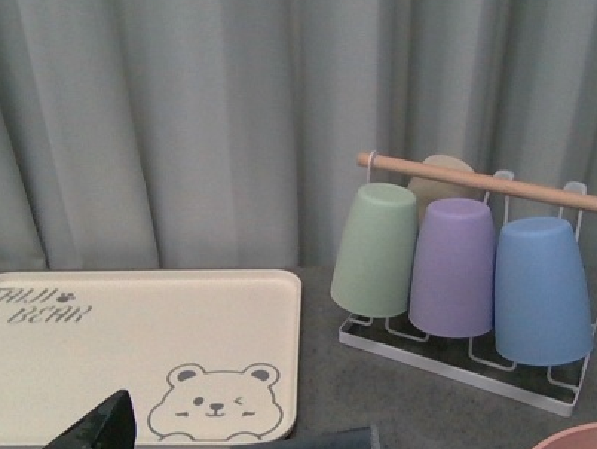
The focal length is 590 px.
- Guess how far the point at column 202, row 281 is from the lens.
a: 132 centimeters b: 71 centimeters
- b
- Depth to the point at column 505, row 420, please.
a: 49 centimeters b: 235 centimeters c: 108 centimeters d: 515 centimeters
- a
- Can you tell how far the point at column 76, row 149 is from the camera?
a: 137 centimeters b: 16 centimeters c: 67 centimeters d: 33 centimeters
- c
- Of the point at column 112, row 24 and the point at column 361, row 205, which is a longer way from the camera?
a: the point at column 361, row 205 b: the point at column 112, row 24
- b
